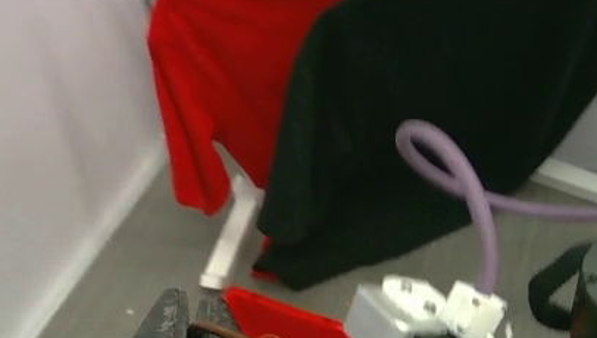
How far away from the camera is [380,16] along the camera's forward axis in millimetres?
577

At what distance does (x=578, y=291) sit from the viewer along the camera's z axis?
0.941ft

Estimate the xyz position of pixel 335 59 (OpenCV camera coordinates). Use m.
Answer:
(0.031, -0.097, 0.594)

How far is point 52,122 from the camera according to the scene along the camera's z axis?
821 mm

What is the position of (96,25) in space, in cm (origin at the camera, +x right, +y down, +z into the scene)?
(-28.5, -20.2, 88.3)

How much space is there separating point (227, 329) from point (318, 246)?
0.692m

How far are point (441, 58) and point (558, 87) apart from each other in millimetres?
156

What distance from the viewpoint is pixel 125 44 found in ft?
3.115

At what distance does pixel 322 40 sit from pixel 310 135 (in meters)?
0.097

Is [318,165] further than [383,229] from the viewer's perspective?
No

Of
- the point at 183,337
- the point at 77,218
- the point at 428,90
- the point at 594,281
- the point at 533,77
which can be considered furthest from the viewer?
the point at 77,218

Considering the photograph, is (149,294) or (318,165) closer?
(318,165)

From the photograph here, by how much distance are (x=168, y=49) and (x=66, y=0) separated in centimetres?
26.0

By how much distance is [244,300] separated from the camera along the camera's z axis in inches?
27.97

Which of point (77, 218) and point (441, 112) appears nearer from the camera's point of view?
point (441, 112)

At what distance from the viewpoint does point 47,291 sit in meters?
0.836

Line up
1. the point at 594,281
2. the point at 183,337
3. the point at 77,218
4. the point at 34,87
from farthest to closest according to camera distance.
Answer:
the point at 77,218 > the point at 34,87 > the point at 594,281 > the point at 183,337

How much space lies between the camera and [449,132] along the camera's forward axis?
28.91 inches

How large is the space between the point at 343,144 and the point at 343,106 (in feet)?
0.188

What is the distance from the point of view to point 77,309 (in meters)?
0.824

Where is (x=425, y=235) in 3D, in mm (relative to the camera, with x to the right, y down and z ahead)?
(156, 86, 830)

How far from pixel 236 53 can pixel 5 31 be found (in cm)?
28.6

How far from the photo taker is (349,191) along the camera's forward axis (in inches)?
30.96
